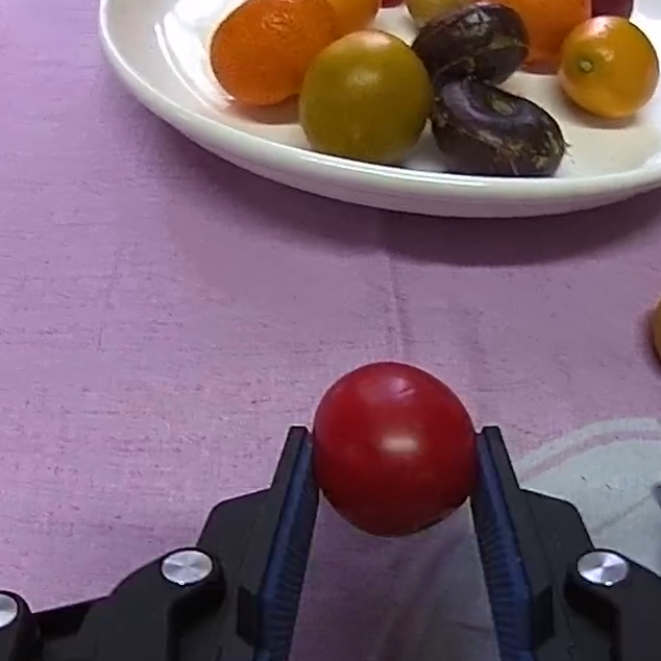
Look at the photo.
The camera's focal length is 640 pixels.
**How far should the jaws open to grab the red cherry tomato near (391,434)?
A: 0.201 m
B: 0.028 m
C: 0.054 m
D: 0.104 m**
B: 0.028 m

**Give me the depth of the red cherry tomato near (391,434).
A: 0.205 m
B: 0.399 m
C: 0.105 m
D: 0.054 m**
C: 0.105 m

